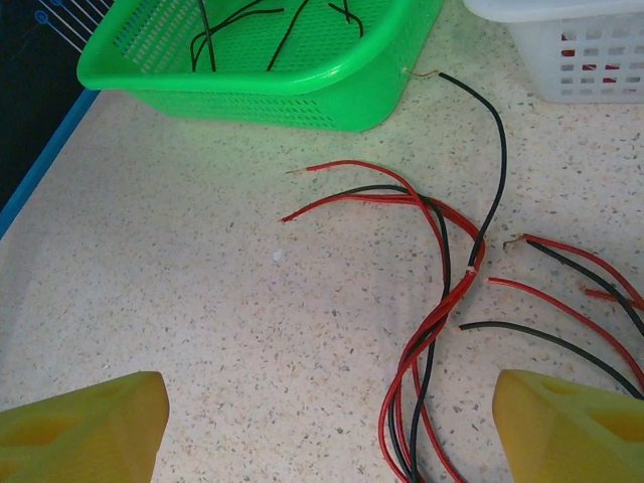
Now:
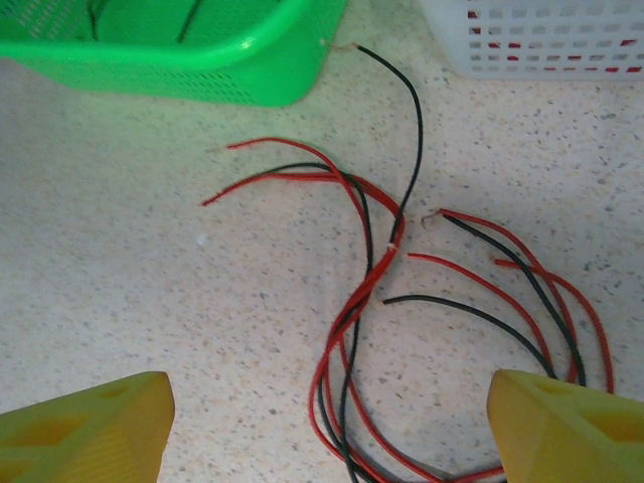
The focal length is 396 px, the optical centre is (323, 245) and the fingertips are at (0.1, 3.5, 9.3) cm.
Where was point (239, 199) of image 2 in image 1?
[316, 218]
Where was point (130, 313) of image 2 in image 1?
[207, 322]
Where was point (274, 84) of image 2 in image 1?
[355, 109]
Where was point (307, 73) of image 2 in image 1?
[387, 100]
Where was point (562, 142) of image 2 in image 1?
out of view
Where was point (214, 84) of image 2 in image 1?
[299, 109]
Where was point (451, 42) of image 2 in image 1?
[539, 67]
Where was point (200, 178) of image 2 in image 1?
[279, 198]
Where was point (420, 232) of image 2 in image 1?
[501, 258]
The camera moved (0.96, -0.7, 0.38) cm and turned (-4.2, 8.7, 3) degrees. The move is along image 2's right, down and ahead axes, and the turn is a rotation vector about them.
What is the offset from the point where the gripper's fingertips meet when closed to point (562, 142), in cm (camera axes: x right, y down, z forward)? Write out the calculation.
Match in image 1: out of view, so can't triangulate
Depth by eye ~ 23.8 cm
Right of the camera ~ 14.6 cm
Down from the camera ~ -6.3 cm
Offset = (right, down, depth) - fingertips = (14.6, -6.3, 23.8) - (0.1, 3.5, 9.3) = (14.5, -9.8, 14.5) cm
Is that point where the fingertips would close? no
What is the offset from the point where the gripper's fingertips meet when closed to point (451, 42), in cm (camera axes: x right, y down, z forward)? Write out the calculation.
Match in image 1: (539, 67)
Lens distortion: small, but the shift is too small to rely on once the turn is undone
Depth by eye ~ 22.7 cm
Right of the camera ~ 7.4 cm
Down from the camera ~ -11.8 cm
Offset = (right, down, depth) - fingertips = (7.4, -11.8, 22.7) - (0.1, 3.5, 9.3) = (7.3, -15.3, 13.4) cm
Is that point where the fingertips would close? no
